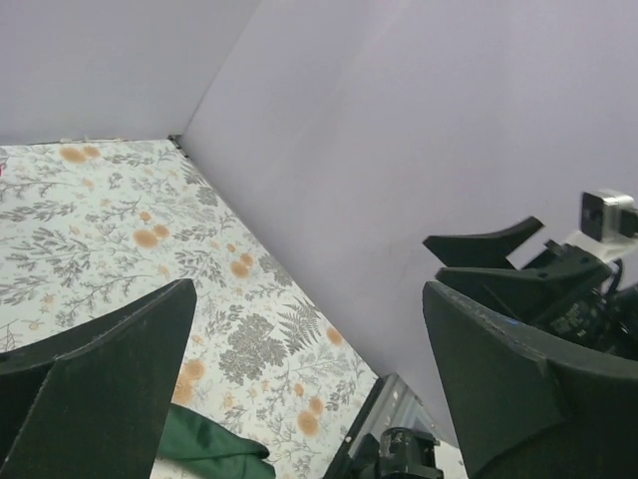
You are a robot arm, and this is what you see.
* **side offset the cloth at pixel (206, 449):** 12.4 centimeters left
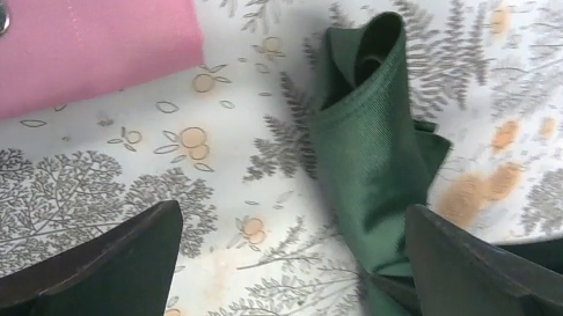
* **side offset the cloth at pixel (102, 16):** 6.4 centimeters left
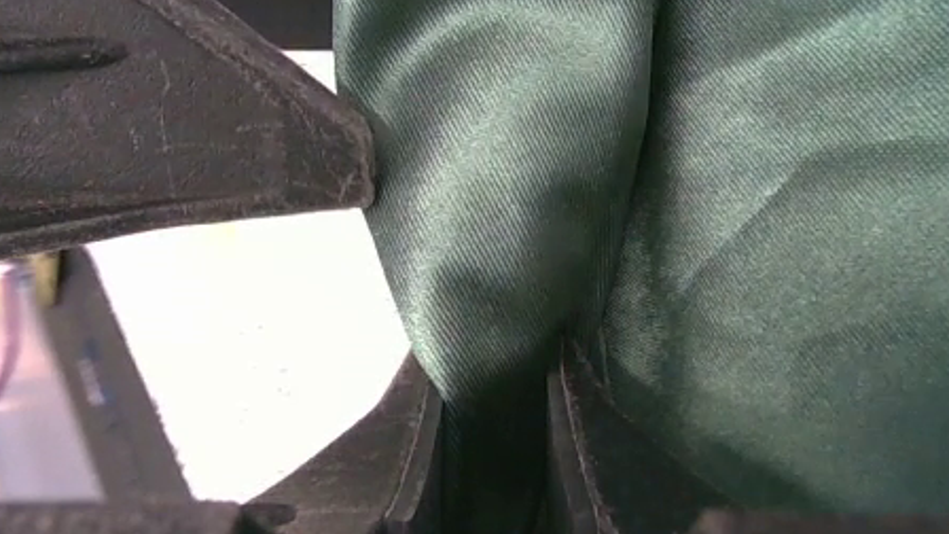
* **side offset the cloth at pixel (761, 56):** 3.5 centimeters right
